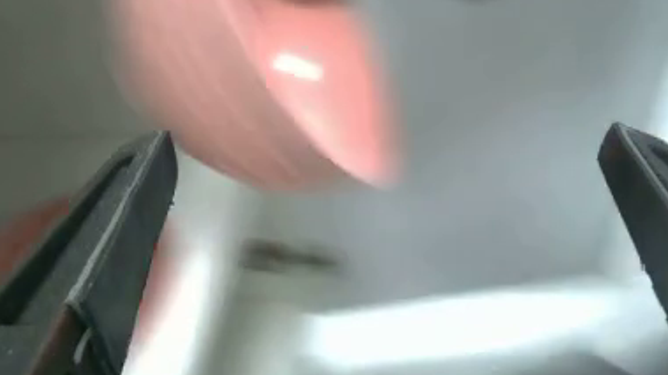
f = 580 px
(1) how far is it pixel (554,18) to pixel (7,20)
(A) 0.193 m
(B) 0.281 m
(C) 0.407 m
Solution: C
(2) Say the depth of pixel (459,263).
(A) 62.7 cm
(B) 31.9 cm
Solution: A
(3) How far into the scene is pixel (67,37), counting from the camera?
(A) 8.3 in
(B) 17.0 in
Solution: B
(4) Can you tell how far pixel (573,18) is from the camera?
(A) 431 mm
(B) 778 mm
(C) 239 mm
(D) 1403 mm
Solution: A
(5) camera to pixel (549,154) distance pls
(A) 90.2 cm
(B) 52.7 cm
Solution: B
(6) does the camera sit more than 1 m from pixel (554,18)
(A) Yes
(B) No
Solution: B
